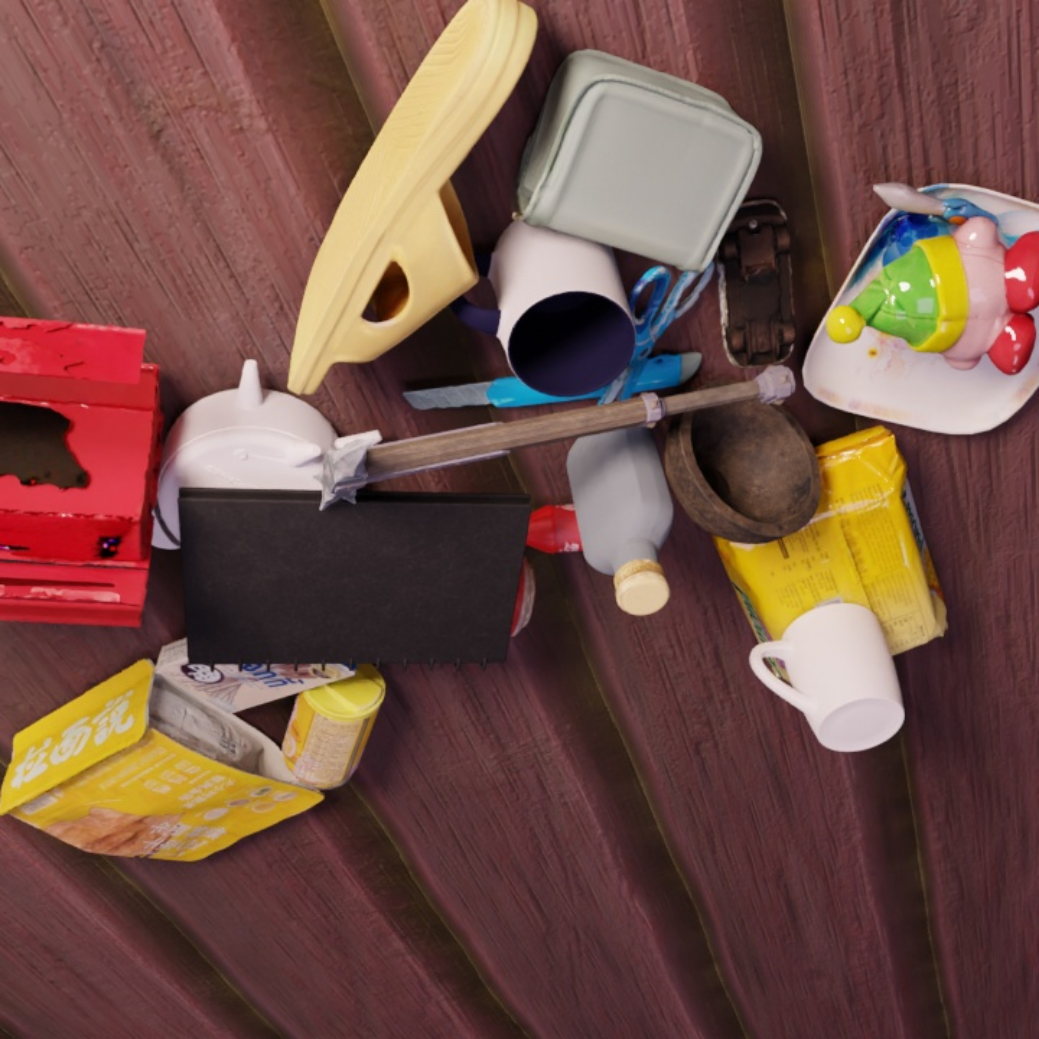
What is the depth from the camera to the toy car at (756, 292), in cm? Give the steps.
Edges: (750, 198), (760, 365)
Actual size parallel to the image plane ≈ 11.0 cm
Apparent size = √((760 - 750)² + (365 - 198)²) = 167 px
Focal length ≈ 1320 px
Distance from the camera = focal length × actual size / apparent size = 1320 × 11.0 / 167 = 86.9 cm
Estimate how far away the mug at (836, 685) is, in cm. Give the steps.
Edges: (798, 616), (885, 742)
Actual size parallel to the image plane ≈ 11.8 cm
Apparent size = √((885 - 798)² + (742 - 616)²) = 153 px
Distance from the camera = focal length × actual size / apparent size = 1320 × 11.8 / 153 = 101.8 cm
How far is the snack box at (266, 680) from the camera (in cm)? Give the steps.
Edges: (161, 648), (349, 677)
Actual size parallel to the image plane ≈ 14.9 cm
Apparent size = √((349 - 161)² + (677 - 648)²) = 190 px
Distance from the camera = focal length × actual size / apparent size = 1320 × 14.9 / 190 = 103.5 cm
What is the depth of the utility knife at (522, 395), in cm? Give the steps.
Edges: (411, 405), (702, 362)
Actual size parallel to the image plane ≈ 20.5 cm
Apparent size = √((702 - 411)² + (405 - 362)²) = 294 px
Distance from the camera = focal length × actual size / apparent size = 1320 × 20.5 / 294 = 92.0 cm
